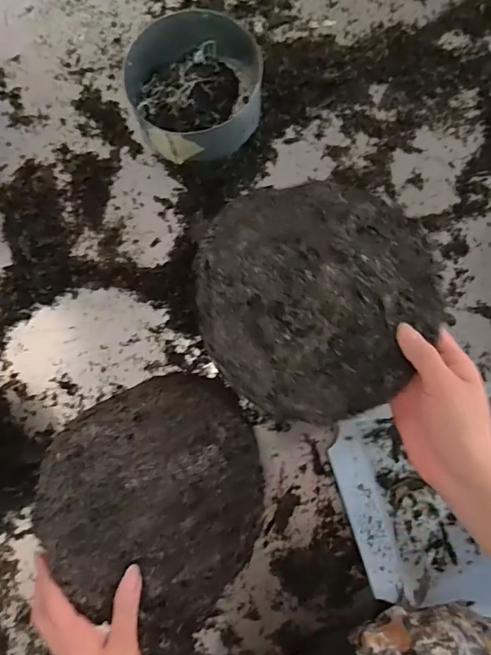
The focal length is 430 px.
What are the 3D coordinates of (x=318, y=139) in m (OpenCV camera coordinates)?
(0.112, -0.289, 0.666)

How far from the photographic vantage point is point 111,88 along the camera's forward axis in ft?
2.259

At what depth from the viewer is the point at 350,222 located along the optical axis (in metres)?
0.363

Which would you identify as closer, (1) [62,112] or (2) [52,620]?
(2) [52,620]

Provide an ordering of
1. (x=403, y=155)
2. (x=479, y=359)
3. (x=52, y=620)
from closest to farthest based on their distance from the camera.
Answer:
(x=52, y=620) < (x=479, y=359) < (x=403, y=155)

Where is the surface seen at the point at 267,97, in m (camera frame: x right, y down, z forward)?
(0.034, -0.356, 0.668)

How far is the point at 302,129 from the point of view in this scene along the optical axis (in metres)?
0.668

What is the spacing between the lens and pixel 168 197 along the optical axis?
65.2 centimetres

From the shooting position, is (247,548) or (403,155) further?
(403,155)

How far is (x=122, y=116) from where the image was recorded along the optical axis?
678mm

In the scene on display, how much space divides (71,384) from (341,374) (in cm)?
41.3

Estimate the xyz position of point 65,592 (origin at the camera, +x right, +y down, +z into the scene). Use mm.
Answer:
(-150, 220, 360)

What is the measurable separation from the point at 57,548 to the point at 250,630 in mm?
305

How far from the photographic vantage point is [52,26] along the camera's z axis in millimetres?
710

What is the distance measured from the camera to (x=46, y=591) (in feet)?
1.180

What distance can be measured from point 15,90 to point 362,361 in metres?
0.699

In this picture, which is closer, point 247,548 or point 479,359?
point 247,548

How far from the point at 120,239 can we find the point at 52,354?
194 millimetres

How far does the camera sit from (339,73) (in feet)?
2.206

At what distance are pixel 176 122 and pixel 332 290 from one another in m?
0.451

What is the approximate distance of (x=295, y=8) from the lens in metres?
0.707

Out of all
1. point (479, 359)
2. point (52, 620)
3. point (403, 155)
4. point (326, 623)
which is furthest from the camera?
point (403, 155)

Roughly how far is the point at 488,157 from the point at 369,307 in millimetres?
464
